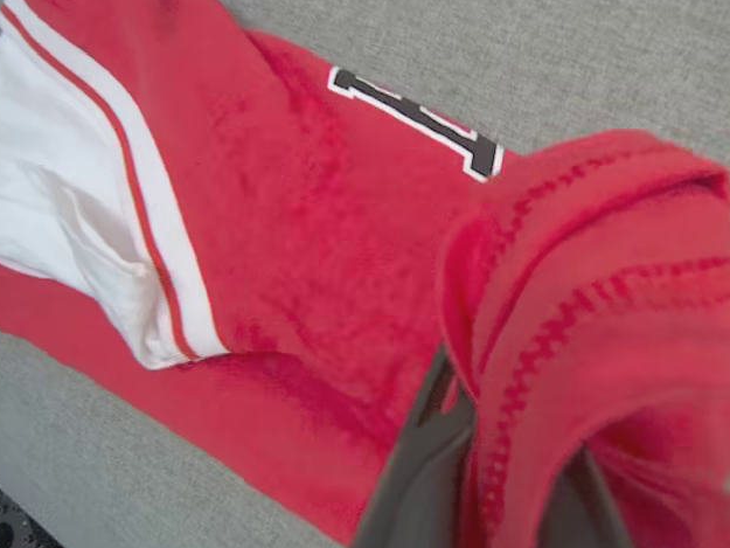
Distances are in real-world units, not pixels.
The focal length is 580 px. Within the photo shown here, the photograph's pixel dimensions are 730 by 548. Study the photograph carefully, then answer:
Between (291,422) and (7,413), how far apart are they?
15.2 centimetres

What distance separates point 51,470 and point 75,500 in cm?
1.8

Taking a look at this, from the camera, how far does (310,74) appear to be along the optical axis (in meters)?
0.206

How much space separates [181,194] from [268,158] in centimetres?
3.1

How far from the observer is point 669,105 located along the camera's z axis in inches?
6.25

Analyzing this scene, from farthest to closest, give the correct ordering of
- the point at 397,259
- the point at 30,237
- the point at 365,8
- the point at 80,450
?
1. the point at 80,450
2. the point at 30,237
3. the point at 365,8
4. the point at 397,259

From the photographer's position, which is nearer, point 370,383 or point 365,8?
point 370,383

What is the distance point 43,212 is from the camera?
0.224m

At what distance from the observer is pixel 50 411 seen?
261 millimetres

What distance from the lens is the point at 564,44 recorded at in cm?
17.4

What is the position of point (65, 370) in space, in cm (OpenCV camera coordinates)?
(-12.1, 4.0, 25.7)

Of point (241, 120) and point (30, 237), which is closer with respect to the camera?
point (241, 120)

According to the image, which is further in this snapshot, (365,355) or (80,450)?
(80,450)

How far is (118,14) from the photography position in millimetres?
214

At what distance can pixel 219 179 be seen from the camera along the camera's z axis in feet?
0.657

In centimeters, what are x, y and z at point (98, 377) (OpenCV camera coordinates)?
(-10.1, 4.0, 23.8)

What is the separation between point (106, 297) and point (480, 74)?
143 millimetres

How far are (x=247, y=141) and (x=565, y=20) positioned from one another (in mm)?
111

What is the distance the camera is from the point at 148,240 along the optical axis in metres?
0.205

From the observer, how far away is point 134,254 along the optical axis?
0.207 meters

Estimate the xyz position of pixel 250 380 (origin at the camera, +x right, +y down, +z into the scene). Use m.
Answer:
(-0.039, 0.037, 0.207)

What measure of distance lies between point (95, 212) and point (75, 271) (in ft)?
0.076

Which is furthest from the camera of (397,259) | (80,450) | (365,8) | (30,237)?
(80,450)
